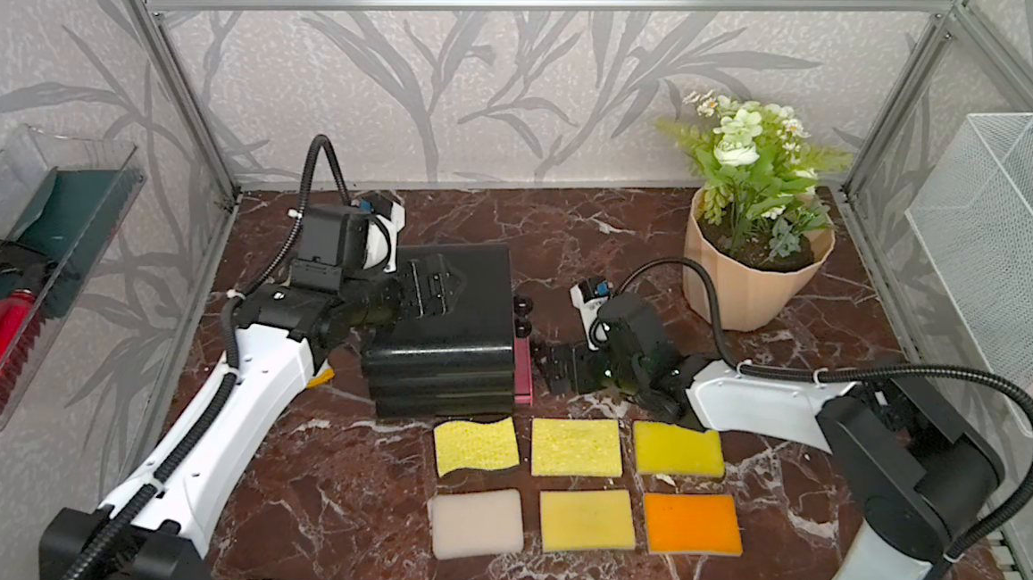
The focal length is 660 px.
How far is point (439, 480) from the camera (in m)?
0.882
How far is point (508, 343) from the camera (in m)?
0.814
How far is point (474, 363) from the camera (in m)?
0.810
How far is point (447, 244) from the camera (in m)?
1.147
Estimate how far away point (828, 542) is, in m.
0.834
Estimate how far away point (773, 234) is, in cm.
95.5
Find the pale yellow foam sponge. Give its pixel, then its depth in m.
(571, 519), 0.833 m
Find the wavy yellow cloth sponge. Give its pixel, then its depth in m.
(459, 444), 0.894 m
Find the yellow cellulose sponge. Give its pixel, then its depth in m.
(559, 447), 0.901 m
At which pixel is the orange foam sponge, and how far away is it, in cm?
(678, 523), 84.2 cm
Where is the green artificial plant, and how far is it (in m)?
(745, 156), 0.852 m
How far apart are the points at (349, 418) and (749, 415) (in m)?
0.566
